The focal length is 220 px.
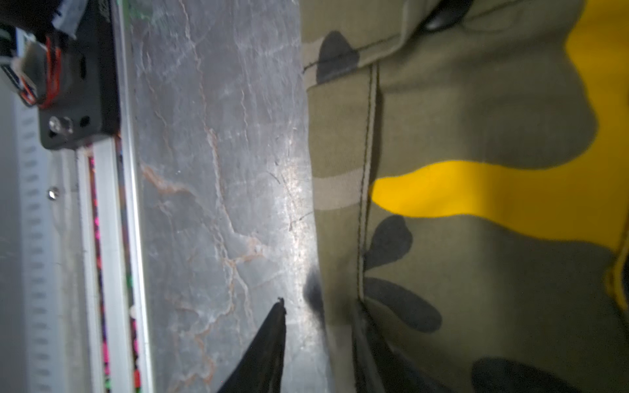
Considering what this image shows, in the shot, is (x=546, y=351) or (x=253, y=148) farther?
(x=253, y=148)

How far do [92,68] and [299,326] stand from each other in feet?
0.668

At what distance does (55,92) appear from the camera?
0.160 meters

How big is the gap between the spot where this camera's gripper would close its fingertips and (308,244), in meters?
0.029

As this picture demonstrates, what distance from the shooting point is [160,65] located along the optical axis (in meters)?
0.142

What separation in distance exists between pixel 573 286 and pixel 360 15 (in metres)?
0.117

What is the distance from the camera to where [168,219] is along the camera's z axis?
138 millimetres

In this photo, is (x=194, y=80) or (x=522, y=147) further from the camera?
(x=194, y=80)

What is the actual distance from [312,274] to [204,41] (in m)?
0.140

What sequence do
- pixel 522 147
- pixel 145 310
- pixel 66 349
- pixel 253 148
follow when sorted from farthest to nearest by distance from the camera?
1. pixel 66 349
2. pixel 145 310
3. pixel 253 148
4. pixel 522 147

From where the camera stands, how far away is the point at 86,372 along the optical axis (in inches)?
6.27

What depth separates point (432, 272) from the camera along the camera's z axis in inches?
3.50

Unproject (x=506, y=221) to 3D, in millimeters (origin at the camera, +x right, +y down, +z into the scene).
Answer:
(69, 11, 80)

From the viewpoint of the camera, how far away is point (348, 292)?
0.100 metres

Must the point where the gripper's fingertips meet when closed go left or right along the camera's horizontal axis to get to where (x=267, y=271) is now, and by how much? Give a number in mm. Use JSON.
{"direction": "left", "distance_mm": 25}

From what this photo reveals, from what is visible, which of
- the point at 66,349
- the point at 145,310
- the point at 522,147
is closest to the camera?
the point at 522,147

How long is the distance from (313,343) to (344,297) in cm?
3.0

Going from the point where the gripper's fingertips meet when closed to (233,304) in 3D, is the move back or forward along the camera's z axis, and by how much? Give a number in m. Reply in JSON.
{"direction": "forward", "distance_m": 0.028}

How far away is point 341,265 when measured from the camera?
0.100m

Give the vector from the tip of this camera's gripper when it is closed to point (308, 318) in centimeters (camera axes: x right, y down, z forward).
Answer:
(-0.3, 0.9, 1.5)

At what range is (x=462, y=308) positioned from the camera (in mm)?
86

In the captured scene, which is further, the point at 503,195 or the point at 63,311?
the point at 63,311

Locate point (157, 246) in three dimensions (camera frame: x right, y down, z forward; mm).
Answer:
(-102, 34, 141)

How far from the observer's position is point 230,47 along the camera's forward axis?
0.413ft

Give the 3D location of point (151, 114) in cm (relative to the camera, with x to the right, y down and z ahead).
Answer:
(-10.8, -4.6, 14.4)

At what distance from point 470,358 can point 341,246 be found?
0.206 ft

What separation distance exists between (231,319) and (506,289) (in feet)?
0.423
